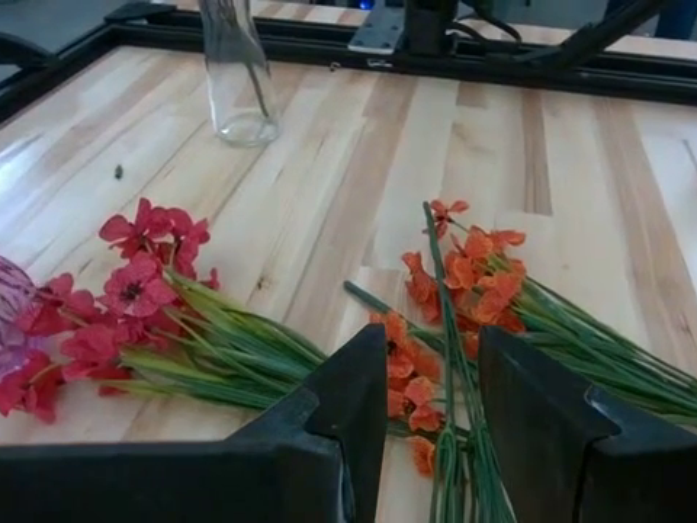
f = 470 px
Of pixel (571, 92) and pixel (67, 426), which sits deeper in the scene? Pixel (571, 92).
closer to camera: pixel (121, 29) or pixel (626, 119)? That's pixel (626, 119).
Is pixel (5, 53) more in the foreground than pixel (189, 308)? Return a boolean. false
Camera distance of pixel (562, 311)? Pixel (562, 311) sits about 26.6 cm away.
